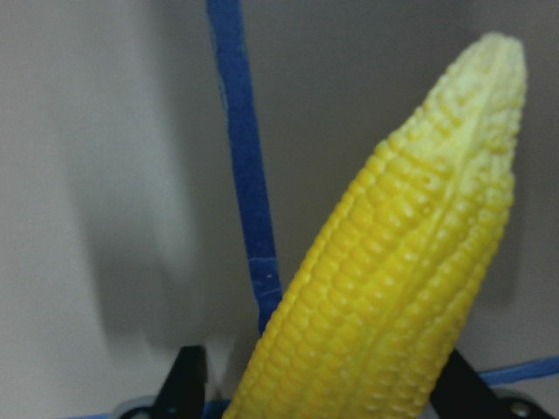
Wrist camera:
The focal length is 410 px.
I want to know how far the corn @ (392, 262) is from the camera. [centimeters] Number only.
10.2
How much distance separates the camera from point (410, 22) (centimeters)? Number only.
12.7
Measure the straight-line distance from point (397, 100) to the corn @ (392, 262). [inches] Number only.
2.4
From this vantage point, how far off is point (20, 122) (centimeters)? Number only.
13.4
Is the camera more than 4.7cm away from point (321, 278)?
yes
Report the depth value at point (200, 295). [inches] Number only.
6.2
